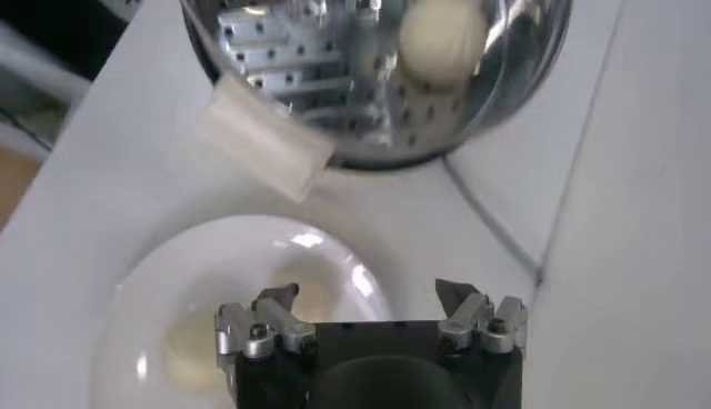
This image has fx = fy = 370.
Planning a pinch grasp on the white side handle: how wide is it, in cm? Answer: 4.3 centimetres
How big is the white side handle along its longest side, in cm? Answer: 8.4 centimetres
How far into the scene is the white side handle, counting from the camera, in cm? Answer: 23.9 centimetres
